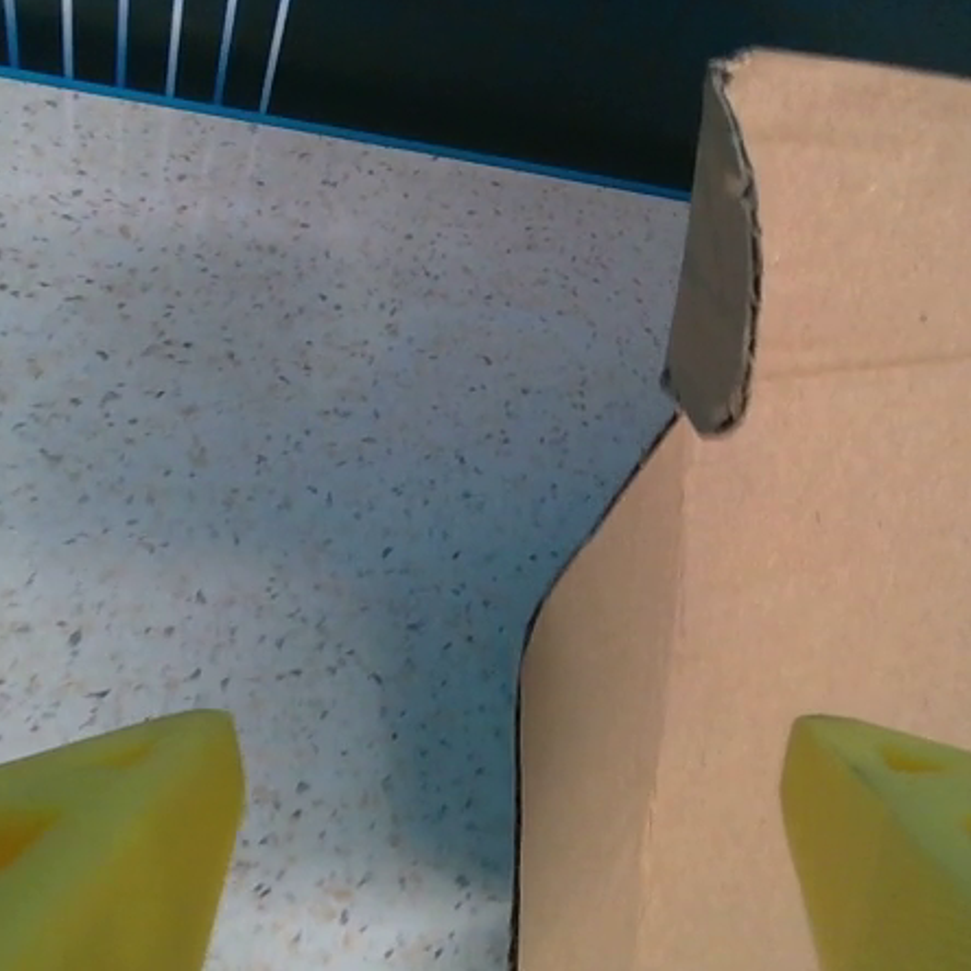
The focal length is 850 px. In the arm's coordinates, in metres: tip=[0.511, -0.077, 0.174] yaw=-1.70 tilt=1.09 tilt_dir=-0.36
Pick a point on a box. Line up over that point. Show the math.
Box: pixel (908, 512)
Where the gripper would land: (264, 881)
Gap right in the picture ≈ 0.099 m
Gap up in the picture ≈ 0.062 m
Picture right, in the arm's axes = (cos(yaw), sin(yaw)) = (cos(-1.70), sin(-1.70)) = (-0.129, -0.992)
Picture up, in the arm's axes = (-sin(yaw), cos(yaw)) = (0.992, -0.129)
Move = gap right * picture right + gap up * picture up = 0.099 * (-0.129, -0.992) + 0.062 * (0.992, -0.129) = (0.049, -0.106) m
Goal = tip + move = (0.511, -0.077) + (0.049, -0.106) = (0.560, -0.183) m
Length of the move = sqrt(0.049^2 + (-0.106)^2) = 0.117 m
Lined up already (within 0.02 m)? 0.117 >= 0.02, so no
